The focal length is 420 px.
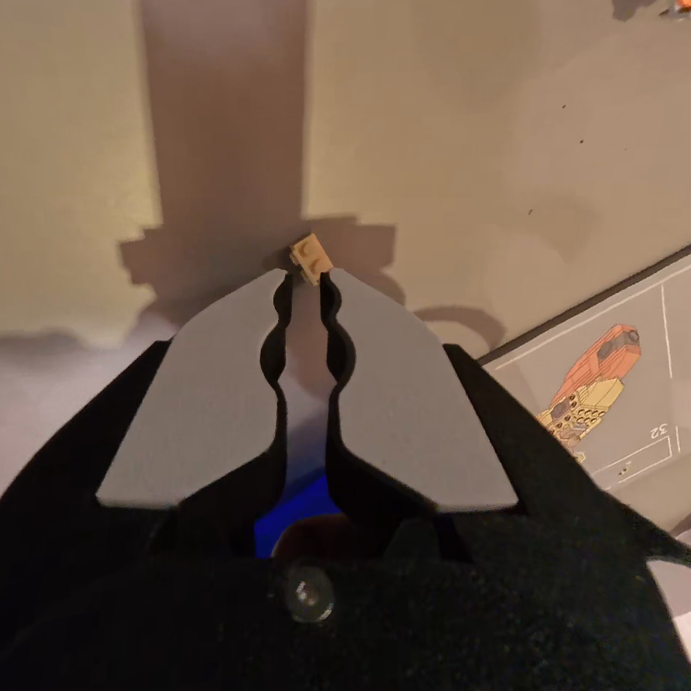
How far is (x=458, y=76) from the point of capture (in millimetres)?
136

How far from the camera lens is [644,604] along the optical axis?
6.0 cm

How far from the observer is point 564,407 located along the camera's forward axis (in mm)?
219

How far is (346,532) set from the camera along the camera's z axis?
0.12 metres

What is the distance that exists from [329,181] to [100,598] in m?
0.13

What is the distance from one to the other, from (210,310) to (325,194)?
66mm

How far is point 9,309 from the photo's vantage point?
133 mm

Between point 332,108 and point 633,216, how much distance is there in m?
0.13

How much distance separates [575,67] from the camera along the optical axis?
0.14 meters

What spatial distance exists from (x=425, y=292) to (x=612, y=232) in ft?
0.27

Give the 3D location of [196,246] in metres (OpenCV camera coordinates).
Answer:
(-0.053, -0.035, 0.140)

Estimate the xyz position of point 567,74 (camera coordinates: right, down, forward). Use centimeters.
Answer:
(7.6, -9.5, 14.5)

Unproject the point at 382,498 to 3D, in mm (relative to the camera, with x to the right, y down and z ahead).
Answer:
(5, 24, 72)

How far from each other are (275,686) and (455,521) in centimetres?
3.2

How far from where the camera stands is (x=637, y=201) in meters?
0.18

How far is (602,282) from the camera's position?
0.19 m

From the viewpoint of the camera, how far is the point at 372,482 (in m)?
0.07

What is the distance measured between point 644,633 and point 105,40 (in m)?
0.17
